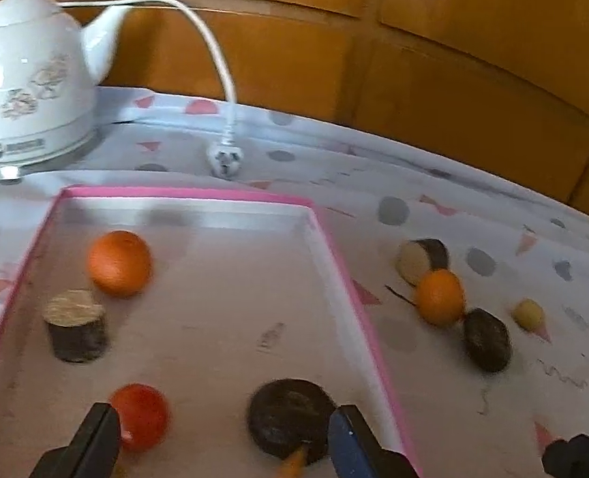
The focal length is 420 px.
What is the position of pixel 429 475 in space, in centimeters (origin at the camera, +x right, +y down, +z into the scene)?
(7.6, 11.9, 18.6)

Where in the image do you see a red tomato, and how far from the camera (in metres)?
(143,416), 0.153 metres

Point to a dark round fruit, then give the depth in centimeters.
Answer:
[290,421], 16.6 centimeters

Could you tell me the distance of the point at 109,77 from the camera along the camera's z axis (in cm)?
45.5

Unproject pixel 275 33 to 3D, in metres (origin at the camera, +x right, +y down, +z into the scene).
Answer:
(-0.013, -0.238, 0.443)

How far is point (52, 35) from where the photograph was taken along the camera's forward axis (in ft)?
0.97

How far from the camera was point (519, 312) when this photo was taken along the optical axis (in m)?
0.32

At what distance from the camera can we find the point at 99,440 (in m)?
0.08

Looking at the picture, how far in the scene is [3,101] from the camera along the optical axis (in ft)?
0.93

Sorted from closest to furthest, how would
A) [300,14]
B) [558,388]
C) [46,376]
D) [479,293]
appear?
[46,376] → [558,388] → [479,293] → [300,14]

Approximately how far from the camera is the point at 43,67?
0.29 m

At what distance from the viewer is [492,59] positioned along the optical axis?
0.45 m

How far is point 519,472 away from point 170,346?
222 millimetres

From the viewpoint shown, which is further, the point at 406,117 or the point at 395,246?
the point at 406,117

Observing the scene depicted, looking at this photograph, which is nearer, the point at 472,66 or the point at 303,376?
the point at 303,376

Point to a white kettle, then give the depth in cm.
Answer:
[26, 91], 29.1 cm

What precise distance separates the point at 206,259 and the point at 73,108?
0.681 feet

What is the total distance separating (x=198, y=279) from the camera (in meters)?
0.26

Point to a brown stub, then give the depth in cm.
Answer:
(77,326), 17.7 cm

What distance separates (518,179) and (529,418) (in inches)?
15.74

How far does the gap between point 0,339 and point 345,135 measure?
16.40 inches

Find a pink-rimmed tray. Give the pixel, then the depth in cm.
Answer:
[294,301], 26.2 cm
